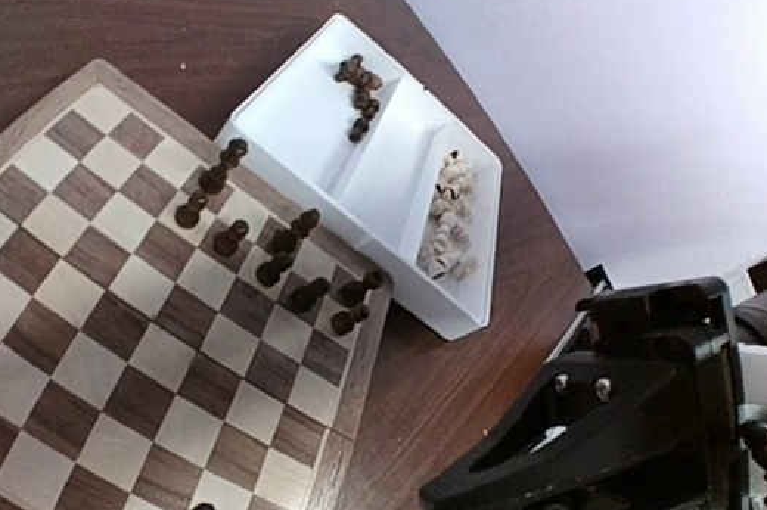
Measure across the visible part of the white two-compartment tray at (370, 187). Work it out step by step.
Actual size ≈ 28.3 cm
Edges: (276, 73), (493, 266)
Size in the image = √((493 − 276)² + (266 − 73)²) = 290 px
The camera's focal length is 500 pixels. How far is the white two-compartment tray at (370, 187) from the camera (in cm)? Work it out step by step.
Depth = focal length × actual size ÷ size in the image = 500 × 28.3 ÷ 290 = 48.8 cm
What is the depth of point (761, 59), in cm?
52.5
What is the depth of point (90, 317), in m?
0.23
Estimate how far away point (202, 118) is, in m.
0.37
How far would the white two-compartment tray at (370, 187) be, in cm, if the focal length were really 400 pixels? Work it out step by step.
Depth = focal length × actual size ÷ size in the image = 400 × 28.3 ÷ 290 = 39.0 cm
